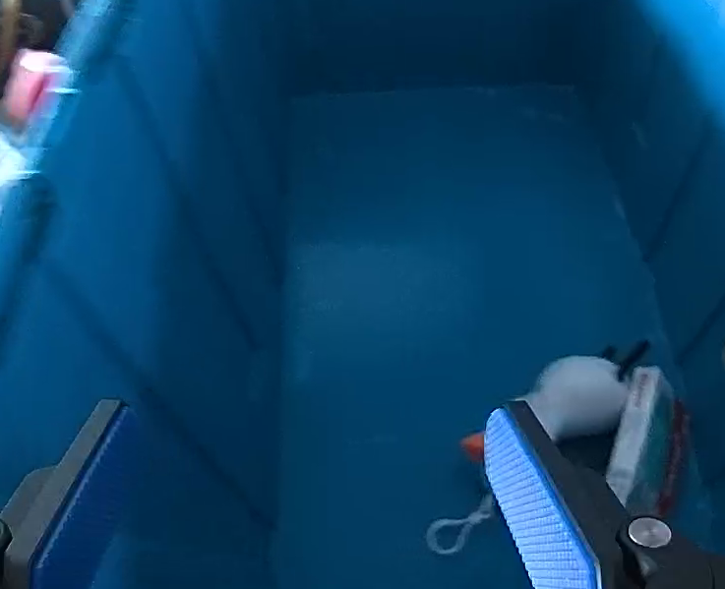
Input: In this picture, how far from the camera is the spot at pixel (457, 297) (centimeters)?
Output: 48.5 cm
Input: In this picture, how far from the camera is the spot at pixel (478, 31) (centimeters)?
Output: 56.4 cm
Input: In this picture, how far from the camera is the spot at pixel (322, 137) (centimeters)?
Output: 58.7 cm
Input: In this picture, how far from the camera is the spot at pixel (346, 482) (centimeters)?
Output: 41.0 cm
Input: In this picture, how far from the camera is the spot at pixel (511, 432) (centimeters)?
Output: 10.9 cm
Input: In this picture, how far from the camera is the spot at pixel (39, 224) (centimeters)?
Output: 16.2 cm
